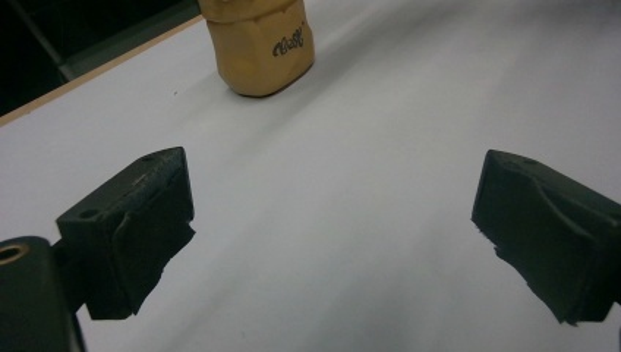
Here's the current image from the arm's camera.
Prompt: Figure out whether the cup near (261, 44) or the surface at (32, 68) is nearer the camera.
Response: The cup near (261, 44).

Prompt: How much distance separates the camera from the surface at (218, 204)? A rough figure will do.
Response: 0.18 meters.

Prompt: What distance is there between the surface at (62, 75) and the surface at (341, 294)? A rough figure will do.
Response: 1.67 meters.

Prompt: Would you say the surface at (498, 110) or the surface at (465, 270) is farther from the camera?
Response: The surface at (498, 110).

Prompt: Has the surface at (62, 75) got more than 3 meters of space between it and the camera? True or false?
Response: False.

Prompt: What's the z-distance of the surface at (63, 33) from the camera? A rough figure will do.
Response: 1.34 meters.

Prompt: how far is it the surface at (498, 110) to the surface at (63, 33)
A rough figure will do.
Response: 1.73 meters.

